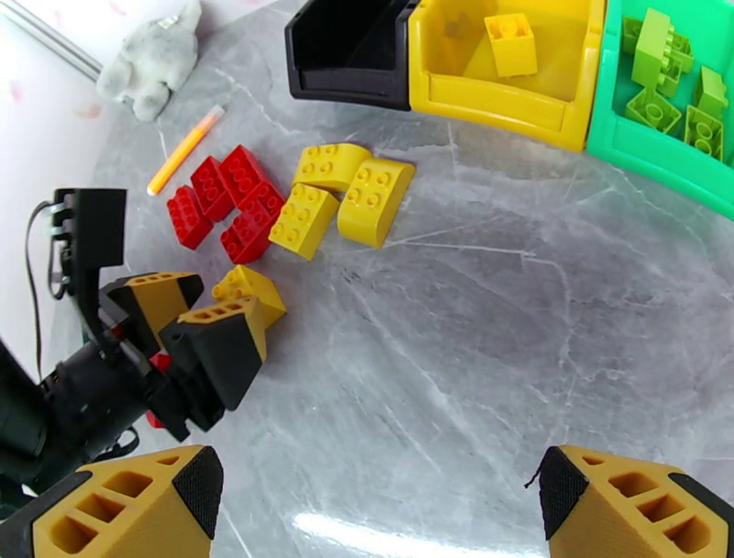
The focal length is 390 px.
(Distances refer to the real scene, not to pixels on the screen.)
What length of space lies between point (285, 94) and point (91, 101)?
1.942 feet

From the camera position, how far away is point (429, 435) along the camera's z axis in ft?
0.696

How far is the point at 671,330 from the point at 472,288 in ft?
0.418

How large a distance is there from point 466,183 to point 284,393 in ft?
0.618

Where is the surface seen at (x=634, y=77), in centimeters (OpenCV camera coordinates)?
(17.0, -13.4, 18.1)

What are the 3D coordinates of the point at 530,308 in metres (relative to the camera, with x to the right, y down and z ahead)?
(0.088, 0.016, 0.209)

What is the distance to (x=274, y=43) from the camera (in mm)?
396

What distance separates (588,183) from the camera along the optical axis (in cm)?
21.2

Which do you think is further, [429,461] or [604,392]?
[429,461]

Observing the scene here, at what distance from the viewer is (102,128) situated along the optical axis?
61.2 centimetres

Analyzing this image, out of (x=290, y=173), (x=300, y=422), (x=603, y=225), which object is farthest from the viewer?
(x=290, y=173)

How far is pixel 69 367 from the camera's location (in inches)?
6.32

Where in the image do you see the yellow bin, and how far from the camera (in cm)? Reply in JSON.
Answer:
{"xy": [494, 103], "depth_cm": 20.9}

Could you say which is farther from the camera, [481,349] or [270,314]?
[270,314]

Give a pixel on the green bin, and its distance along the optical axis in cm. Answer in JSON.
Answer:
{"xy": [642, 158], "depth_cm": 16.7}

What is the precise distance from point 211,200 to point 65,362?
0.196m

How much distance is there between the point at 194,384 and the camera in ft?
0.613

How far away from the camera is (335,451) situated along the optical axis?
0.232m

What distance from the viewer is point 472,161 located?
249 millimetres
